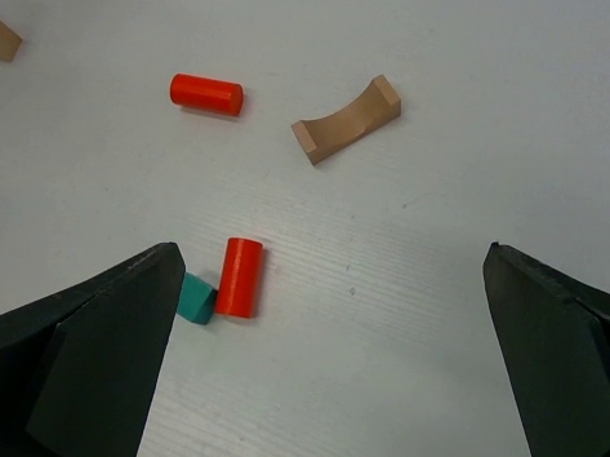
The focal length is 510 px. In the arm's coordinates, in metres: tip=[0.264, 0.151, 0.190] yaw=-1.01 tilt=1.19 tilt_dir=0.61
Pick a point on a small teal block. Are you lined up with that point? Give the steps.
Small teal block: at (196, 298)
Spot straight below the gripper: (369, 313)
Error right in the image ≈ -0.108 m
Error up in the image ≈ 0.007 m
Image right, in the arm's axes = (cos(yaw), sin(yaw)) = (cos(-1.01), sin(-1.01)) = (0.532, -0.847)
Image up, in the arm's axes = (-sin(yaw), cos(yaw)) = (0.847, 0.532)
Move = error right × image right + error up × image up = -0.108 × (0.532, -0.847) + 0.007 × (0.847, 0.532) = (-0.052, 0.095) m
New position = tip + move = (0.264, 0.151) + (-0.052, 0.095) = (0.212, 0.246) m
Length of the move = √((-0.052)² + 0.095²) = 0.108 m
Lined up (within 0.02 m)? 0.108 ≥ 0.02, so no
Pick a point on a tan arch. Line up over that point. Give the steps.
Tan arch: at (347, 119)
Spot straight below the gripper: (369, 313)
Error right in the image ≈ -0.011 m
Error up in the image ≈ 0.135 m
Image right, in the arm's axes = (cos(yaw), sin(yaw)) = (cos(-1.01), sin(-1.01)) = (0.532, -0.847)
Image up, in the arm's axes = (-sin(yaw), cos(yaw)) = (0.847, 0.532)
Move = error right × image right + error up × image up = -0.011 × (0.532, -0.847) + 0.135 × (0.847, 0.532) = (0.108, 0.081) m
New position = tip + move = (0.264, 0.151) + (0.108, 0.081) = (0.372, 0.232) m
Length of the move = √(0.108² + 0.081²) = 0.135 m
Lined up already (within 0.02 m)? 0.135 ≥ 0.02, so no
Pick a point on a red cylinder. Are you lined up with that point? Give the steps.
Red cylinder: at (239, 278)
Spot straight below the gripper: (369, 313)
Error right in the image ≈ -0.082 m
Error up in the image ≈ 0.021 m
Image right, in the arm's axes = (cos(yaw), sin(yaw)) = (cos(-1.01), sin(-1.01)) = (0.532, -0.847)
Image up, in the arm's axes = (-sin(yaw), cos(yaw)) = (0.847, 0.532)
Move = error right × image right + error up × image up = -0.082 × (0.532, -0.847) + 0.021 × (0.847, 0.532) = (-0.026, 0.081) m
New position = tip + move = (0.264, 0.151) + (-0.026, 0.081) = (0.238, 0.232) m
Length of the move = √((-0.026)² + 0.081²) = 0.085 m
Lined up (within 0.02 m)? 0.085 ≥ 0.02, so no
